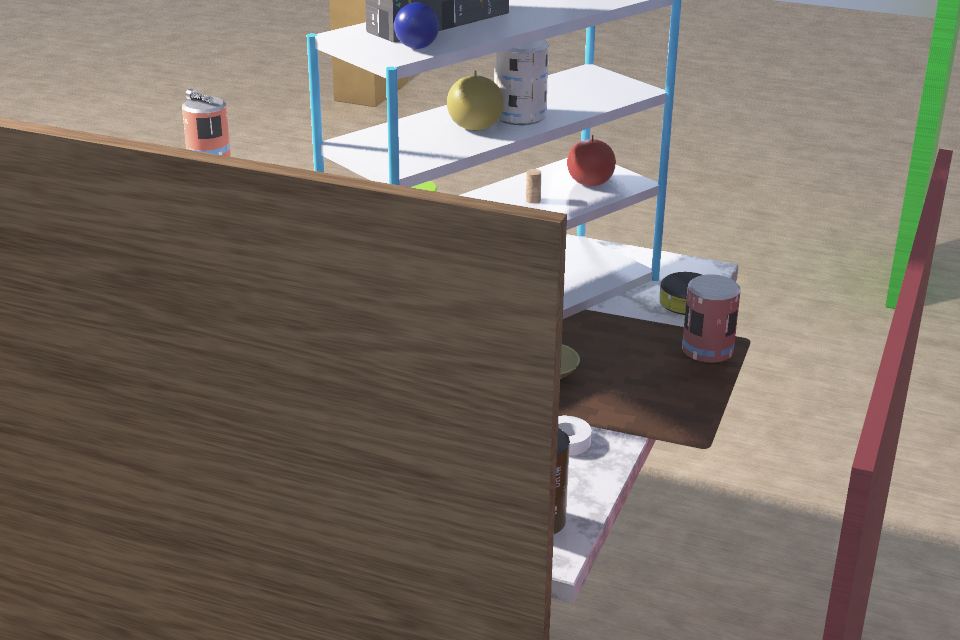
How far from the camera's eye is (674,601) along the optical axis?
258.6 centimetres

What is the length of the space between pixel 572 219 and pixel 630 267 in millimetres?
226

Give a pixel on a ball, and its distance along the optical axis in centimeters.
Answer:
(416, 25), 169.6 centimeters

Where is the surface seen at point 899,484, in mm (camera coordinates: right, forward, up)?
(892, 2917, -350)

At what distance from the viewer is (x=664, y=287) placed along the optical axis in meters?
2.095

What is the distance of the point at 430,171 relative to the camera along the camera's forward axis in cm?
177.7

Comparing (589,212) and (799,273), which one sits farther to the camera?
(799,273)

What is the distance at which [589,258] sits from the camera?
7.275 feet

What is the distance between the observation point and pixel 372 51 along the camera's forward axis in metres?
1.723

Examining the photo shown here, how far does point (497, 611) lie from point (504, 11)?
33.38 inches

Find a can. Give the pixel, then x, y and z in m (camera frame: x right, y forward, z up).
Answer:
[523, 82], at (0.060, 1.879, 0.325)

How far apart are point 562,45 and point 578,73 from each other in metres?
3.469

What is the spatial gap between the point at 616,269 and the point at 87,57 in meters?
3.708

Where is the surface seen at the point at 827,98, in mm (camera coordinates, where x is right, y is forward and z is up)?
(1262, 4981, 804)

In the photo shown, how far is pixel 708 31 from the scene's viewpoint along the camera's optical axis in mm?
5668

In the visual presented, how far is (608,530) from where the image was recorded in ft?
5.450

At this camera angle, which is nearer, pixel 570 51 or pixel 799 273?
pixel 799 273

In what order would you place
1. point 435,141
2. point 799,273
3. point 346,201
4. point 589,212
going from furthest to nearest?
point 799,273, point 589,212, point 435,141, point 346,201

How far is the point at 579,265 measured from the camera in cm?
219.6
